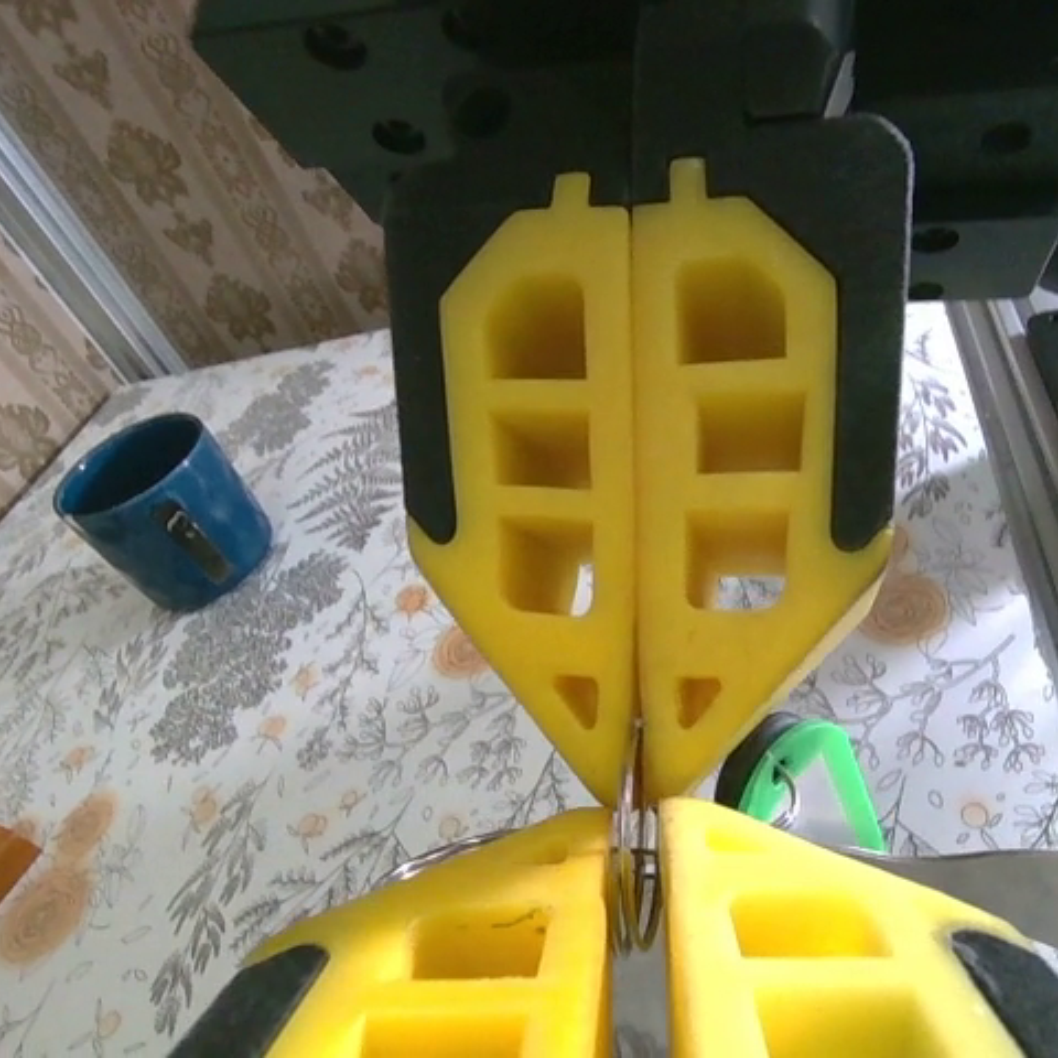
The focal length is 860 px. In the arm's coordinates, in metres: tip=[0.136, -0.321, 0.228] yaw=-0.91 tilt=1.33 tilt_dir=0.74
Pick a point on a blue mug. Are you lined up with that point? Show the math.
Blue mug: at (159, 501)
Going straight down, the gripper lands at: (636, 844)
Error right in the image ≈ -0.294 m
Error up in the image ≈ 0.303 m
Image right, in the arm's axes = (cos(yaw), sin(yaw)) = (cos(-0.91), sin(-0.91)) = (0.614, -0.790)
Image up, in the arm's axes = (-sin(yaw), cos(yaw)) = (0.790, 0.614)
Move = error right × image right + error up × image up = -0.294 × (0.614, -0.790) + 0.303 × (0.790, 0.614) = (0.059, 0.418) m
Goal = tip + move = (0.136, -0.321) + (0.059, 0.418) = (0.195, 0.097) m
Distance to move = √(0.059² + 0.418²) = 0.422 m
Lined up (within 0.02 m)? 0.422 ≥ 0.02, so no
